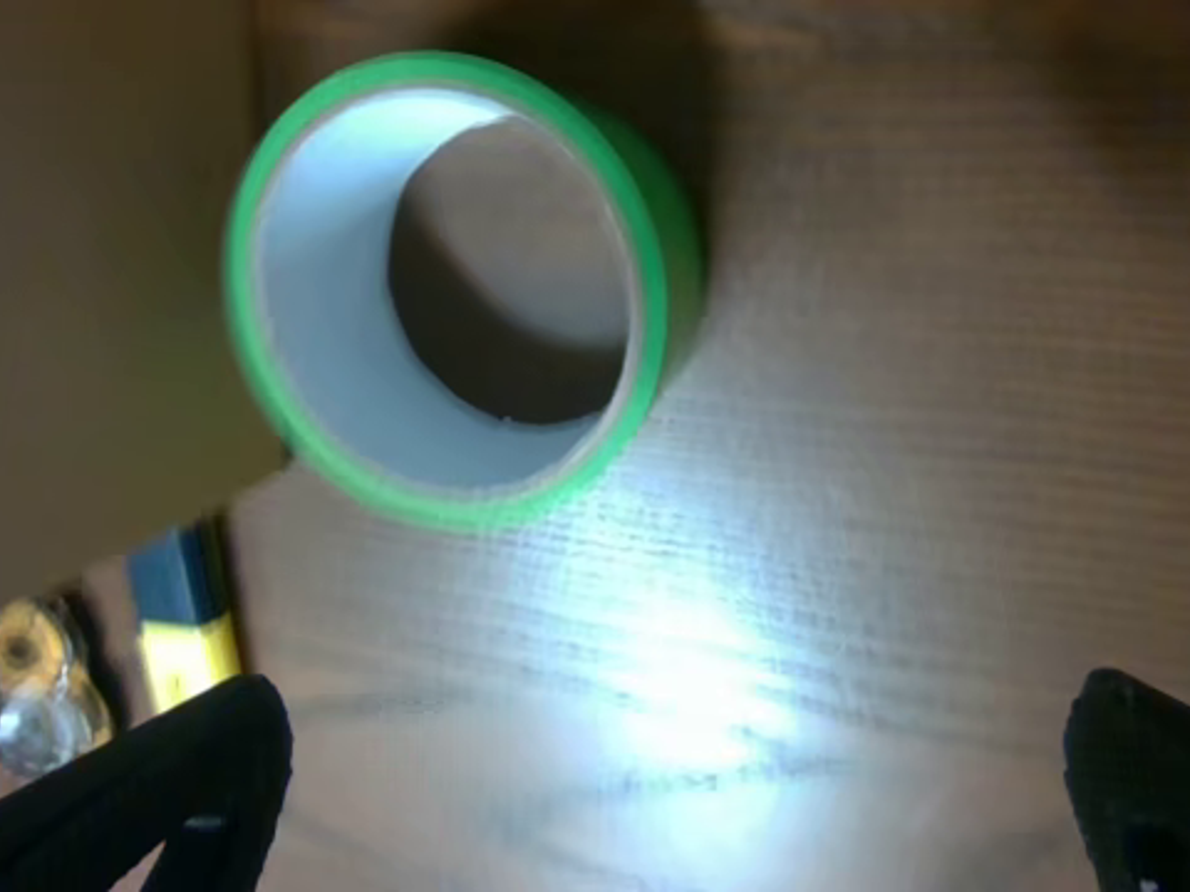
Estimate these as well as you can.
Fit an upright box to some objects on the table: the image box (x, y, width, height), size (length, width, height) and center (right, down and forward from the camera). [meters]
green tape roll: [226, 52, 476, 476], [0.089, 0.087, 0.049], [-0.024, -0.034, 0.178] m

